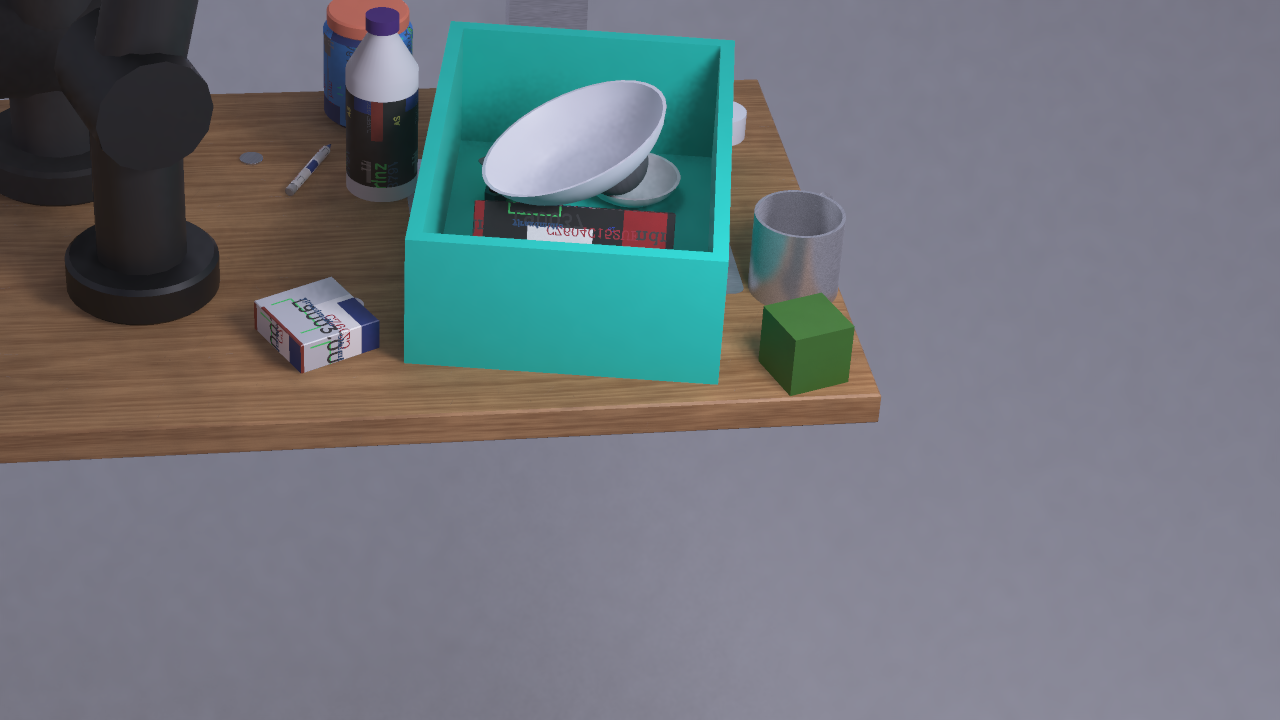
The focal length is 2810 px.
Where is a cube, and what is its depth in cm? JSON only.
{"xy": [806, 344], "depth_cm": 228.8}
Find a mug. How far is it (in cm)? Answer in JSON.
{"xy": [796, 246], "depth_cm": 237.9}
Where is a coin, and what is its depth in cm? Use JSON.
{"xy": [251, 158], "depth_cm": 257.6}
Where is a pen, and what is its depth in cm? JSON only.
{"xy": [307, 170], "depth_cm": 255.1}
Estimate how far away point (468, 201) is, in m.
2.532
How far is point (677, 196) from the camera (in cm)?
256.0
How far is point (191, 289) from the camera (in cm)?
234.4
